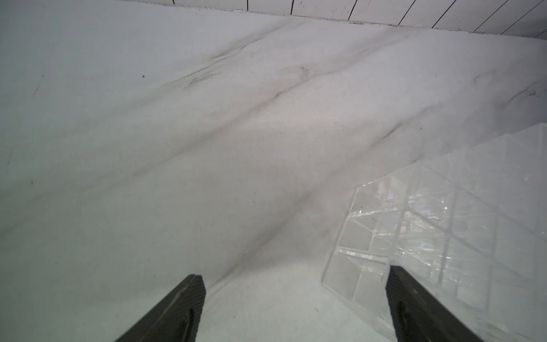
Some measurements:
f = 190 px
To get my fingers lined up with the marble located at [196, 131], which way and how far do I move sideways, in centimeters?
Left: 6.9 centimeters.

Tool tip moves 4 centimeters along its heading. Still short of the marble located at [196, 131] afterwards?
Yep.

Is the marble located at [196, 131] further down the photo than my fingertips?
Nope.

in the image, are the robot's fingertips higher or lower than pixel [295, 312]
Higher.

